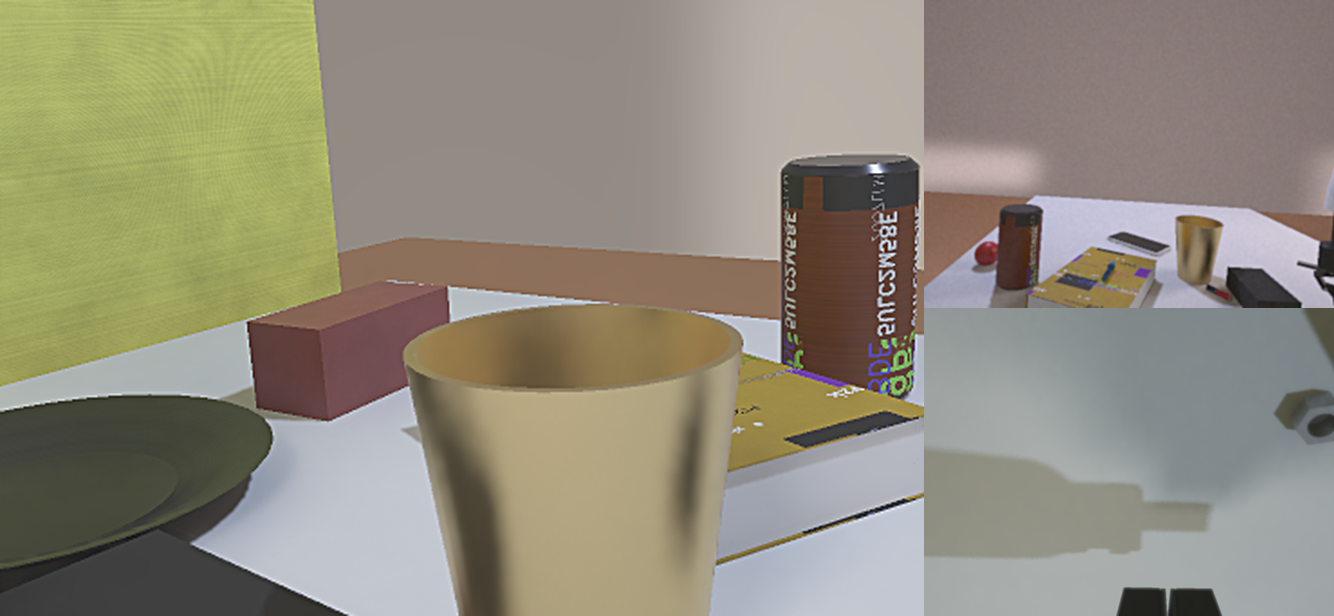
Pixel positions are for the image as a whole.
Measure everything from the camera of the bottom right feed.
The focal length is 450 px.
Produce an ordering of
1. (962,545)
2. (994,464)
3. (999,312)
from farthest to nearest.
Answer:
(962,545) → (994,464) → (999,312)

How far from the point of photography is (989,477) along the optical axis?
0.377ft

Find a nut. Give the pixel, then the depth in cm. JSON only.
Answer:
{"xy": [1324, 427], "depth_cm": 10.0}

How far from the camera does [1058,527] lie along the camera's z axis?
12.7 centimetres

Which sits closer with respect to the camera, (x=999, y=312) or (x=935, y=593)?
(x=999, y=312)

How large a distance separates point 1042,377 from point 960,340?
0.018 metres

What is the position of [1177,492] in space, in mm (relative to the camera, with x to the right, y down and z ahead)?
(12, 8, 117)

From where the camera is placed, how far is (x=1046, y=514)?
0.406 ft

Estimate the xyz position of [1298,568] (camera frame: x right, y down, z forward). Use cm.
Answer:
(5.1, 3.2, 13.7)

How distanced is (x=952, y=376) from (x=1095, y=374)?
3.0 centimetres

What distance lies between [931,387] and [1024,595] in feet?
0.263

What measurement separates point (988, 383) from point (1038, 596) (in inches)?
3.19

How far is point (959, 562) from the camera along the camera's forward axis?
0.139 m

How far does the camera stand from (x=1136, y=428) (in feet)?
0.341

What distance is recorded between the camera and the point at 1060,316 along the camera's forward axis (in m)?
0.087

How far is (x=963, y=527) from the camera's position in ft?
0.421

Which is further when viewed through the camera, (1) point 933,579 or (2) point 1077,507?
(1) point 933,579

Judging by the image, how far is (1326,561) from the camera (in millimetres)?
134
